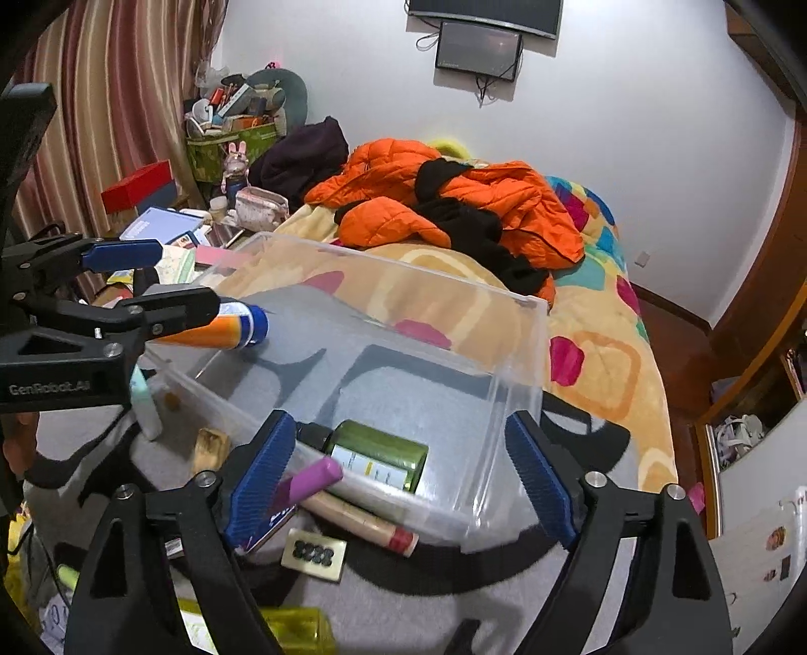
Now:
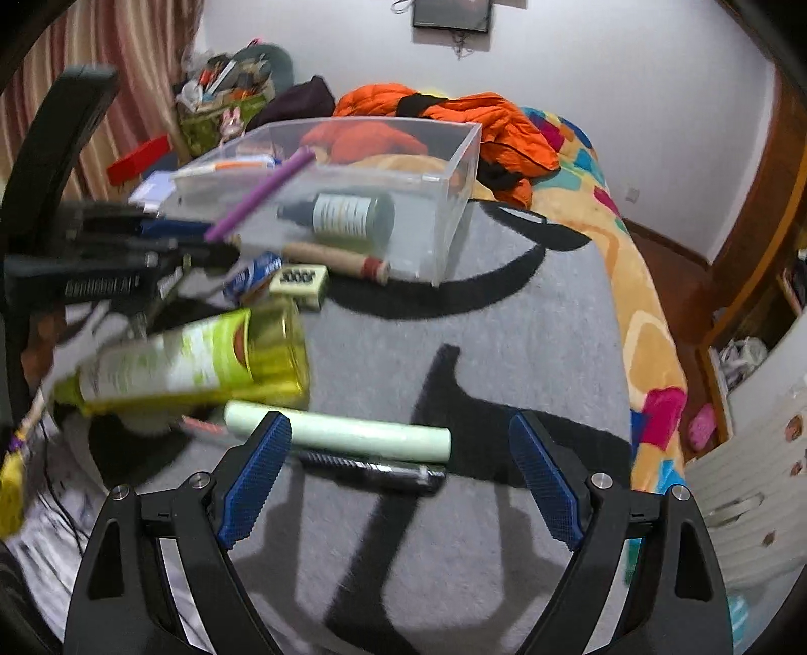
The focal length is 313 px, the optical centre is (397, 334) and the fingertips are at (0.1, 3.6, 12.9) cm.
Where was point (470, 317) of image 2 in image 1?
[495, 589]
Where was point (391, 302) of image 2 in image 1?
[414, 574]
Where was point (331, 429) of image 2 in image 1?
out of view
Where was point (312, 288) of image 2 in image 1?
[332, 571]
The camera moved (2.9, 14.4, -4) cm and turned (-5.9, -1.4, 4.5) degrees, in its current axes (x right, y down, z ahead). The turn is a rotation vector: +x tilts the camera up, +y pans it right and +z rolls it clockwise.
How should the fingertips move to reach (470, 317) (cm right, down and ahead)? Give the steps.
Match in image 1: (495, 589)
Lens distortion: too large to triangulate
Depth by eye: about 18.7 cm
Right of the camera: about 4.5 cm
Down from the camera: about -1.1 cm
From the fingertips = (right, down, depth) - fingertips = (4.5, -1.1, 18.7) - (0.1, 3.6, 12.9) = (4.4, -4.7, 5.8) cm
Would the fingertips close on that exact spot? no
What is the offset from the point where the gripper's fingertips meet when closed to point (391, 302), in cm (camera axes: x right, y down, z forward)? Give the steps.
Match in image 1: (414, 574)
Lens distortion: too large to triangulate
Depth by eye: about 19.5 cm
Right of the camera = (x - centre x) * depth / focal length = (391 - 397) * 19.5 / 313 = -0.4 cm
Down from the camera = (y - centre y) * depth / focal length = (302 - 334) * 19.5 / 313 = -2.0 cm
From the fingertips = (right, down, depth) - fingertips = (-0.4, -2.0, 19.5) - (0.1, 3.6, 12.9) = (-0.5, -5.6, 6.6) cm
Would the fingertips close on that exact spot? no
